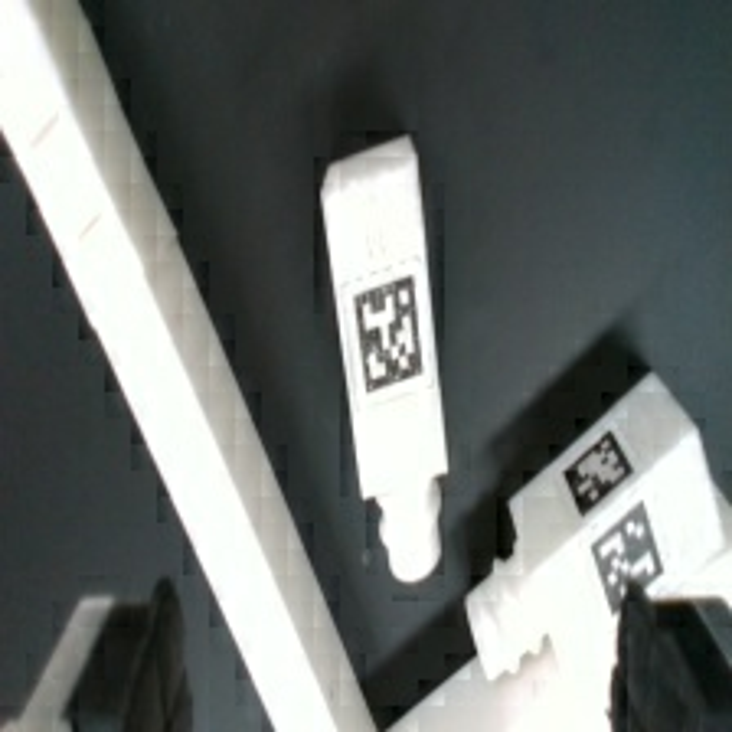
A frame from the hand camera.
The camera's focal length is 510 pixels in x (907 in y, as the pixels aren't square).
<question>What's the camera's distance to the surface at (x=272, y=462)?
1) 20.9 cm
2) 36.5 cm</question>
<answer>1) 20.9 cm</answer>
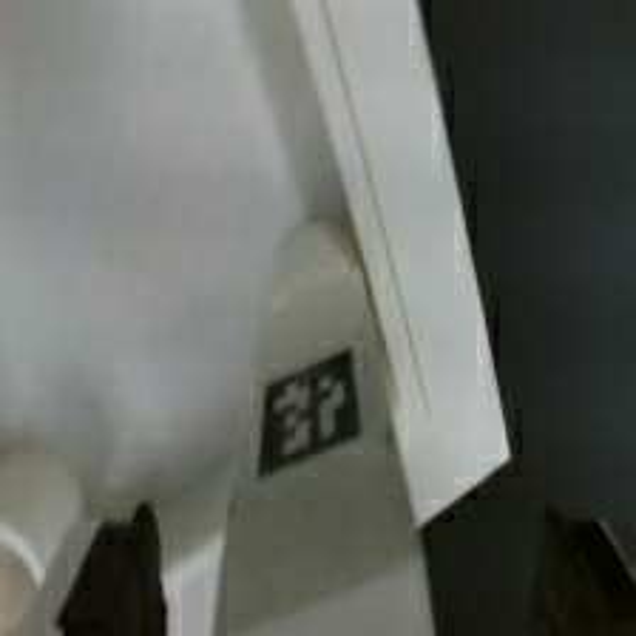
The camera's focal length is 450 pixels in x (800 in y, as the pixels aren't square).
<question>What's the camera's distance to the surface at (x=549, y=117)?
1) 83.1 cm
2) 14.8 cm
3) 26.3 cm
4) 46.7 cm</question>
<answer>2) 14.8 cm</answer>
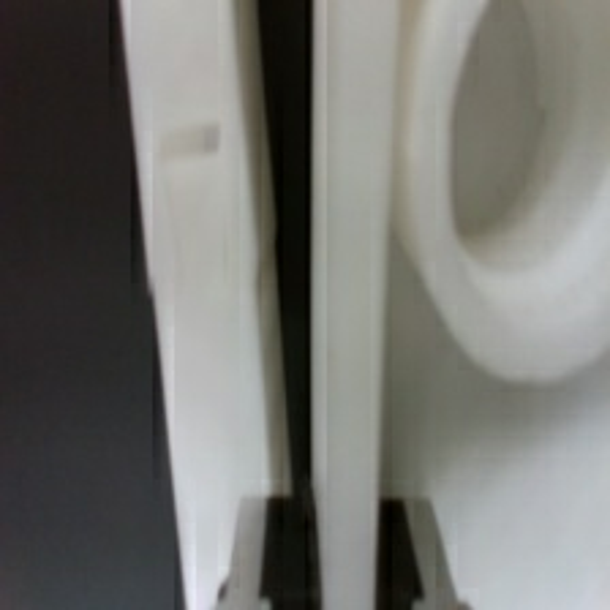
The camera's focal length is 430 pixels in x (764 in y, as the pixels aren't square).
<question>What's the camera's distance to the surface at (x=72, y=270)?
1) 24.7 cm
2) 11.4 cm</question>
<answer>2) 11.4 cm</answer>
